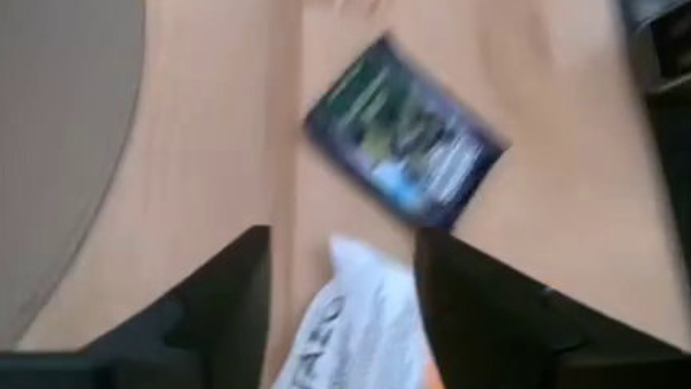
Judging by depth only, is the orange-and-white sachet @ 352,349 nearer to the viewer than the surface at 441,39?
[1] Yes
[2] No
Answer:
1
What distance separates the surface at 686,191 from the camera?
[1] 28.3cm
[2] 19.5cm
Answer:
1
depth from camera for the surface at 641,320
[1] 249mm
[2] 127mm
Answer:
1
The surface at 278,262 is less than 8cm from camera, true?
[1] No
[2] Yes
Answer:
1
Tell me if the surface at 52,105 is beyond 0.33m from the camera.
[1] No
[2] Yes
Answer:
1
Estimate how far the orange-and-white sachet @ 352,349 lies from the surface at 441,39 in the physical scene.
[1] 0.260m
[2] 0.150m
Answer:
2
